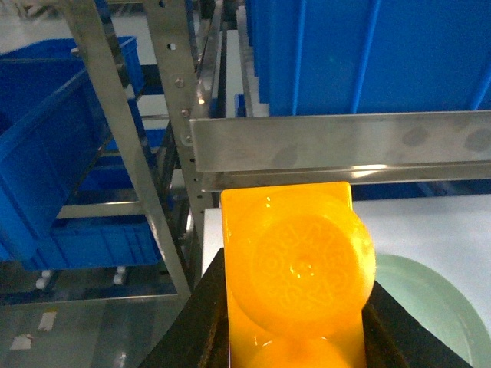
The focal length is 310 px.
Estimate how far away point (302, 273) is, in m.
0.06
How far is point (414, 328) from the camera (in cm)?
6.4
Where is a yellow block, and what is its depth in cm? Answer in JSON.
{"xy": [298, 261], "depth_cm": 6.5}
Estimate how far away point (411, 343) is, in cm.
6.1
